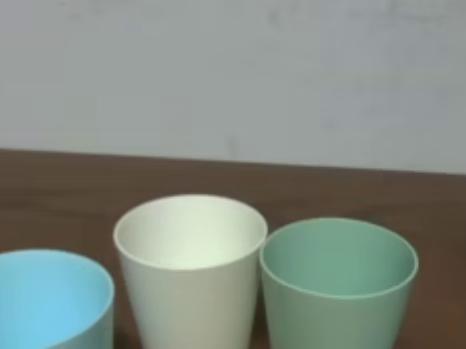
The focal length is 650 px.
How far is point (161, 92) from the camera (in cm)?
57.3
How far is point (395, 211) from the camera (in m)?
0.546
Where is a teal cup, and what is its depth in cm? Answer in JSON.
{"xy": [340, 262], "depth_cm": 35.3}
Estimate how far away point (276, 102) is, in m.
0.578
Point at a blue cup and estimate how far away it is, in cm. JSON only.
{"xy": [16, 310], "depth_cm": 30.1}
